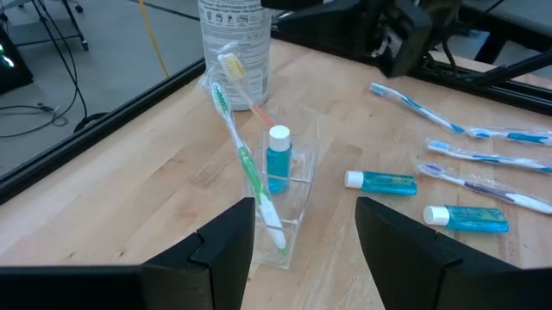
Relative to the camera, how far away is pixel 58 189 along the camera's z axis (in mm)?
347

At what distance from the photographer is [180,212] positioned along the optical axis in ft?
1.096

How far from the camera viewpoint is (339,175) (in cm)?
39.1

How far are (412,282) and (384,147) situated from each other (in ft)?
1.292

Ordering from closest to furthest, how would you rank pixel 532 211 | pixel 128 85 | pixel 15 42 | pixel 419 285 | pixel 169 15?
1. pixel 419 285
2. pixel 532 211
3. pixel 128 85
4. pixel 15 42
5. pixel 169 15

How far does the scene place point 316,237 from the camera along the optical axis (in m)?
0.322

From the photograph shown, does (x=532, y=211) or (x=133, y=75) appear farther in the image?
(x=133, y=75)

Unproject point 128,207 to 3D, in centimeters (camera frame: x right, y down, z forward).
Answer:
(-18.0, 6.0, 33.4)

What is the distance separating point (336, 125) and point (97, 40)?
2.826 m

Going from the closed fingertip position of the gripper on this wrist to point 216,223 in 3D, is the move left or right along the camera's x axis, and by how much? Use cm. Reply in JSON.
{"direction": "left", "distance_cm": 2.8}

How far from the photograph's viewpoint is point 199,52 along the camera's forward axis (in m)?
2.451

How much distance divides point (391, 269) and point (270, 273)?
0.763ft

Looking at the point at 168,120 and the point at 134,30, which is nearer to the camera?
the point at 168,120

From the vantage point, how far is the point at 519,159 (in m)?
0.422

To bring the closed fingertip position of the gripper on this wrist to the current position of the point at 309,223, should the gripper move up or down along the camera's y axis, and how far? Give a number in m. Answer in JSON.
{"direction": "down", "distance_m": 0.060}

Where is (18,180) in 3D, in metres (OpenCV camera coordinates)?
(-0.317, 0.028, 0.337)

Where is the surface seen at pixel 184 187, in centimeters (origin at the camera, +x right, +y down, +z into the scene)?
(-12.2, 3.8, 36.0)

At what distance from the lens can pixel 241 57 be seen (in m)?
0.411

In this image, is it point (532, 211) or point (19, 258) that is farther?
point (532, 211)

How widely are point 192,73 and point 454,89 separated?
0.536m

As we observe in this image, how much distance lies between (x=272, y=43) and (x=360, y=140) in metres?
0.375

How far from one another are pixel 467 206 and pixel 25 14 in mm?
3723

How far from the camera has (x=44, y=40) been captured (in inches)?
89.45

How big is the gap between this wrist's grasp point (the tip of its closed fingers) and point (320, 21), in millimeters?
183

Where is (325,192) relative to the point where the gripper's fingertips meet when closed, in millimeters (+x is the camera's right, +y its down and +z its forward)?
(52, 27, 260)

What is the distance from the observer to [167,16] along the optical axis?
9.782 ft

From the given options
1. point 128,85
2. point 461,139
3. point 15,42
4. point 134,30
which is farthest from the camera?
point 134,30
